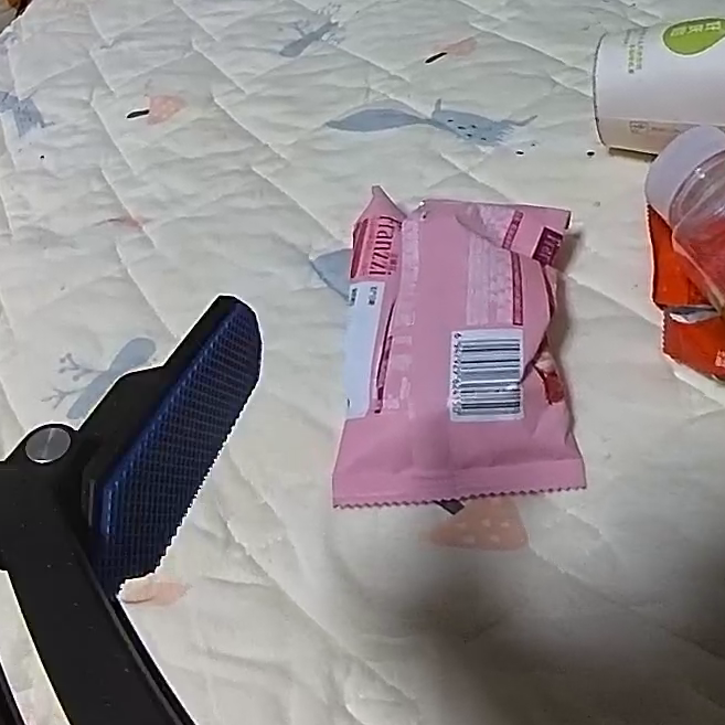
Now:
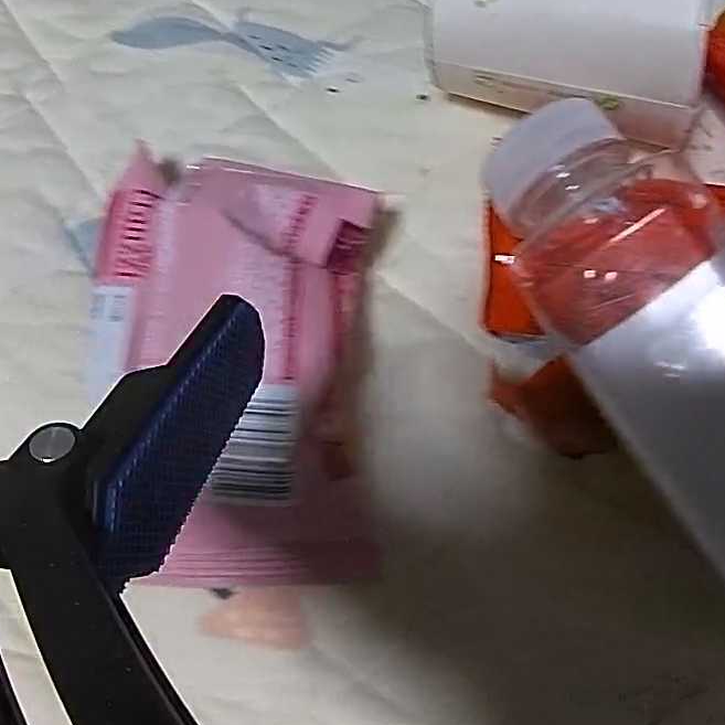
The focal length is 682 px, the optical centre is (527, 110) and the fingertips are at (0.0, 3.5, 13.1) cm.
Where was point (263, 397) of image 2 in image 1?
[495, 337]
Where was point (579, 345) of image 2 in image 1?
out of view
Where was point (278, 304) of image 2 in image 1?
[507, 276]
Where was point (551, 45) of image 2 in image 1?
[685, 96]
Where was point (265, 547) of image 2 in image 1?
[492, 463]
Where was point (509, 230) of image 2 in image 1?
[667, 224]
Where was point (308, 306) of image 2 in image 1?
[527, 282]
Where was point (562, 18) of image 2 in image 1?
[690, 75]
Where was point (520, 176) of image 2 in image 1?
[671, 183]
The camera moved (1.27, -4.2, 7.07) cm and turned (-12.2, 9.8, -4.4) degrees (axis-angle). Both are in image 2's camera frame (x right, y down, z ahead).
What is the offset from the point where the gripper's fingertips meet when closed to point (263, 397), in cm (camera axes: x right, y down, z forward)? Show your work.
Same point in image 1: (495, 337)
Lens distortion: too large to triangulate
Estimated depth ≈ 13.9 cm
Right of the camera ≈ -6.1 cm
Down from the camera ≈ 6.6 cm
From the fingertips = (right, down, depth) − fingertips = (-6.1, 6.6, 13.9) − (0.0, 3.5, 13.1) = (-6.1, 3.1, 0.8) cm
If I closed now, would that point be between the fingertips? no
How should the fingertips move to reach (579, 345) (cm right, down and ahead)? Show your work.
Same point in image 1: out of view, so can't triangulate
Estimated depth ≈ 14.8 cm
Right of the camera ≈ 1.2 cm
Down from the camera ≈ 5.3 cm
From the fingertips = (right, down, depth) − fingertips = (1.2, 5.3, 14.8) − (0.0, 3.5, 13.1) = (1.2, 1.8, 1.7) cm
If I closed now, would that point be between the fingertips? no
